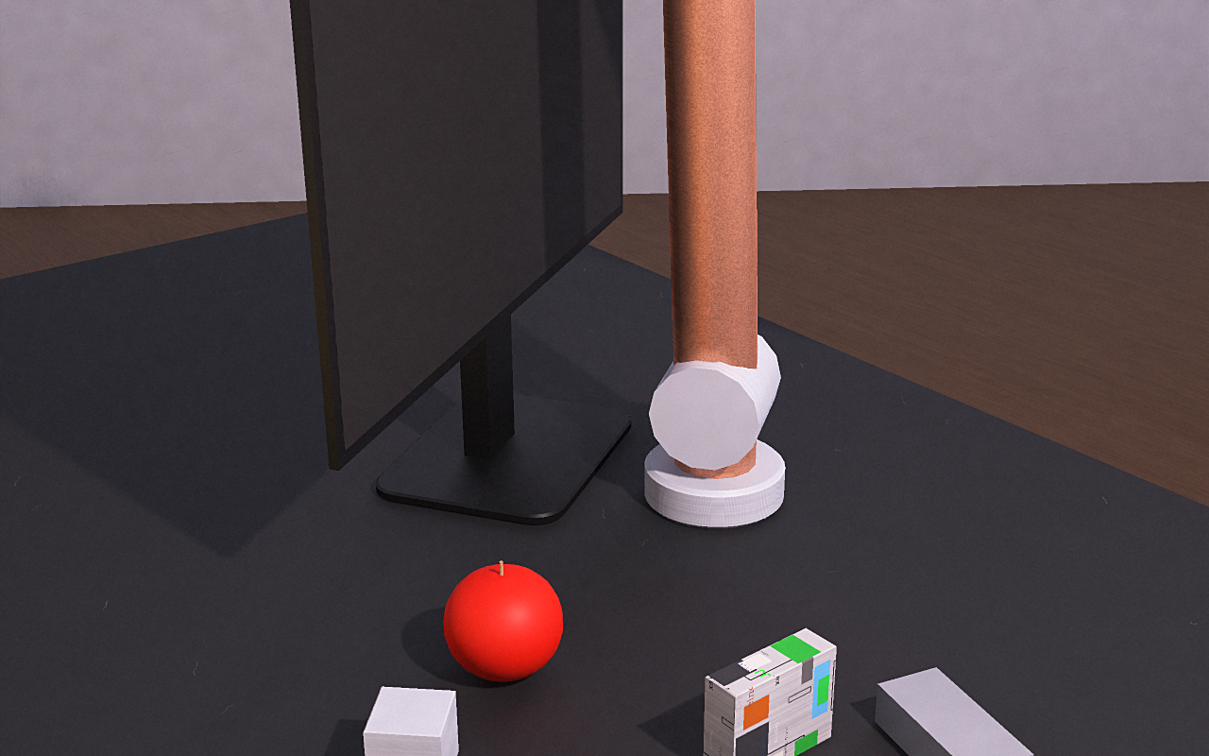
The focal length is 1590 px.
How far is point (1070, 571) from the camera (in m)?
1.229
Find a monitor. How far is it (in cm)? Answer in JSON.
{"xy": [456, 230], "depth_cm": 123.0}
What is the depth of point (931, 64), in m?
4.116
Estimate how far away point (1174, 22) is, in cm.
410.5
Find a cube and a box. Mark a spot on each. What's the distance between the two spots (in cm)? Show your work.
Cube: at (412, 723), depth ≈ 97.6 cm
Box: at (772, 699), depth ≈ 98.5 cm
Gap in the image plane ≈ 22.2 cm
Depth gap = 98.5 - 97.6 = 0.9 cm
Total distance = √(gap in the image plane² + depth gap²) = √(22.2² + 0.9²) = 22.2 cm
